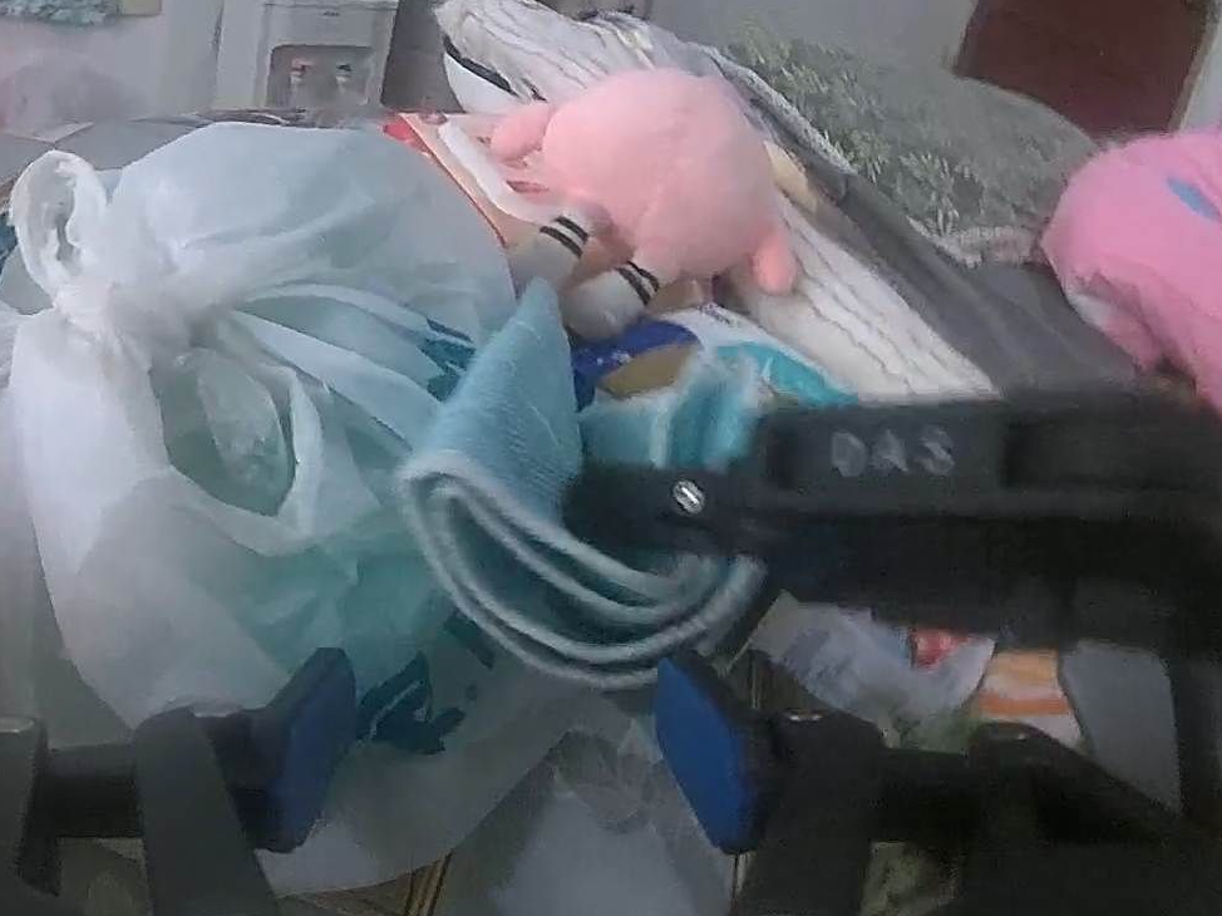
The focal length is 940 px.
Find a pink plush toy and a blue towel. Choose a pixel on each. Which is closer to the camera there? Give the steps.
Pink plush toy: pixel (654, 162), depth ~ 34.2 cm
Blue towel: pixel (591, 615), depth ~ 16.7 cm
Compare the depths: 16.7 < 34.2
Answer: blue towel
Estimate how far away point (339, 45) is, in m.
1.475
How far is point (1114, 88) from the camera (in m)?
1.969
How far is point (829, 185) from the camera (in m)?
0.477
